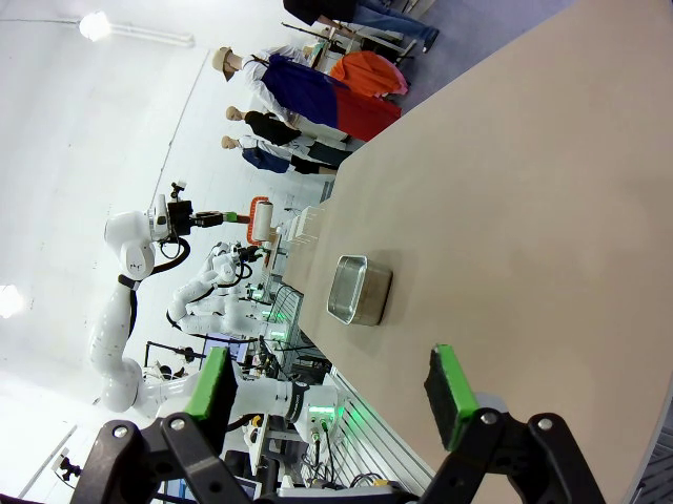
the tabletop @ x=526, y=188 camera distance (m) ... 0.39
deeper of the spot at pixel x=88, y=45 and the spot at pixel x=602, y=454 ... spot at pixel x=88, y=45
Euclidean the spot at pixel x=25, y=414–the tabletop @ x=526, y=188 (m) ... 4.41
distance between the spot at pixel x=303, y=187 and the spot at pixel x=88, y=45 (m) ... 3.71
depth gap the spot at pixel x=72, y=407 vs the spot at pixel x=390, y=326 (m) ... 2.65
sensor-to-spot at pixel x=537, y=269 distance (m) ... 0.35
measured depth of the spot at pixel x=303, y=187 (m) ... 5.57
